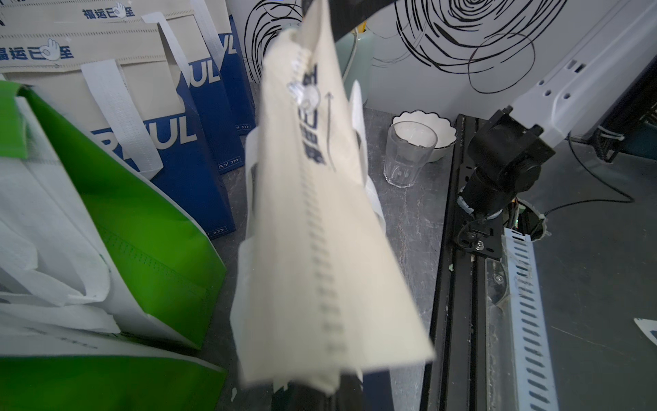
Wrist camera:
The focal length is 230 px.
**What advance is still needed to bring the fingertips level with the bag @ 167,270? A rough figure will do. Tell me briefly.**
Still 0.11 m.

**Please say whether the bag @ 167,270 lies to the right of the robot's hand. Answer yes or no.**
No.

